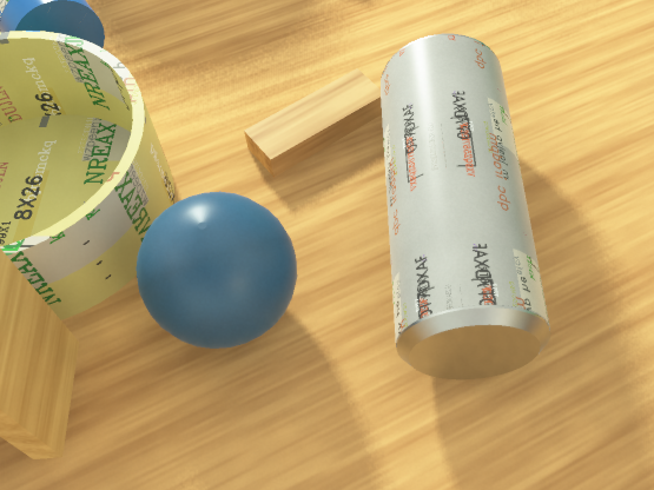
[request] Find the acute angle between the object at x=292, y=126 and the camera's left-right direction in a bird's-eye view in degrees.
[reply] 36 degrees
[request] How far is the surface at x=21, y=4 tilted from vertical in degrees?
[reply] 70 degrees
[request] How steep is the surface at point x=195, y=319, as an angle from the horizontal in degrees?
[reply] 67 degrees
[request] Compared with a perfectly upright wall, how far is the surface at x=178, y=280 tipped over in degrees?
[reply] 51 degrees
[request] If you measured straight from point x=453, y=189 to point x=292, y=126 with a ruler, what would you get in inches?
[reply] 4.0 inches
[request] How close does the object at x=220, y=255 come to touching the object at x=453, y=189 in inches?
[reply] 1.4 inches
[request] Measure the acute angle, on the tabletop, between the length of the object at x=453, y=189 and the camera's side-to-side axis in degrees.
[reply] 90 degrees
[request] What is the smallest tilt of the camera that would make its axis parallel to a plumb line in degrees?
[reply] 33 degrees
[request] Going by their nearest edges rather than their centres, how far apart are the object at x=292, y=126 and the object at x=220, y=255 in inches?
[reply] 1.6 inches
